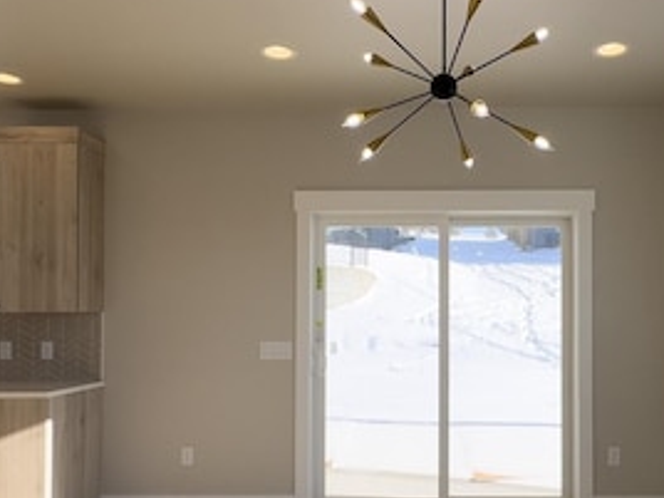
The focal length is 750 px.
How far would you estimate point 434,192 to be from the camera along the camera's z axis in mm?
4914

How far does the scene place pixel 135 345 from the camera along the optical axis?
5.14m

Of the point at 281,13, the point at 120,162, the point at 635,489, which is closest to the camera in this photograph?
the point at 281,13

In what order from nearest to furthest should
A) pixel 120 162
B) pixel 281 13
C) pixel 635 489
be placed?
pixel 281 13 → pixel 635 489 → pixel 120 162

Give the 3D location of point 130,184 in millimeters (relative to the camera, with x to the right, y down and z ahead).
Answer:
(-1260, -374, 5287)

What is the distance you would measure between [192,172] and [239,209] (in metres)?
0.39

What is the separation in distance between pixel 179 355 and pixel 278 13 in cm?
239

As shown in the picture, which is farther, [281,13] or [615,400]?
[615,400]

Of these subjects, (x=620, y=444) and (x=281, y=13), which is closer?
(x=281, y=13)

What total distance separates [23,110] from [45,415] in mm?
2063

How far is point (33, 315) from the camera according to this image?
522cm

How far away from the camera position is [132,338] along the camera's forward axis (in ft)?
16.9

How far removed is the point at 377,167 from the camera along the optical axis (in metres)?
5.01

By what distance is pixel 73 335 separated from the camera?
17.0 feet

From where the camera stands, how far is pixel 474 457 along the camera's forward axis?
4.81 m

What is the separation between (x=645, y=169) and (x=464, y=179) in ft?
3.88

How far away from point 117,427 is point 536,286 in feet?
9.55

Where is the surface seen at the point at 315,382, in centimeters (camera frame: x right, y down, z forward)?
(-9, 91, 500)

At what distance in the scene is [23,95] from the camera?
5116 mm

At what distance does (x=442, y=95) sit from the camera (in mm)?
2773

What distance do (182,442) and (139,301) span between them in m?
0.96

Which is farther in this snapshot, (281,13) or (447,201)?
(447,201)

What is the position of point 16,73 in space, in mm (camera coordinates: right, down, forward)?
(-1687, -922, 4709)
